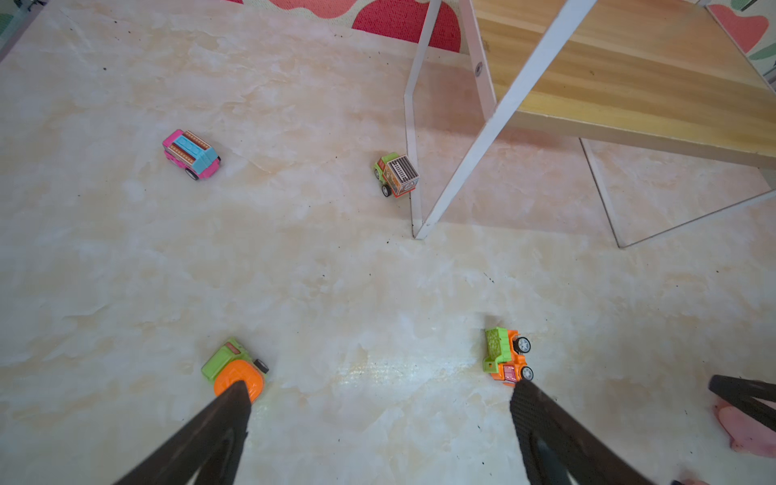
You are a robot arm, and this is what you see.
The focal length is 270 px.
If an ultrasonic sensor beside the lens pinged both, which echo would return last: the green box truck at column 396, row 174 or the green mixer truck at column 235, row 365?
the green box truck

To blur out the green mixer truck at column 235, row 365 for privacy, which half of the image should I blur, left or right?
left

The gripper is over the green mixer truck at column 235, row 365 and must go to the orange dump truck at column 505, row 355. Which way across the image should it move, left or right?
right

In the picture, is moving to the orange dump truck at column 505, row 355 from the centre a move away from or towards the left edge?
away from

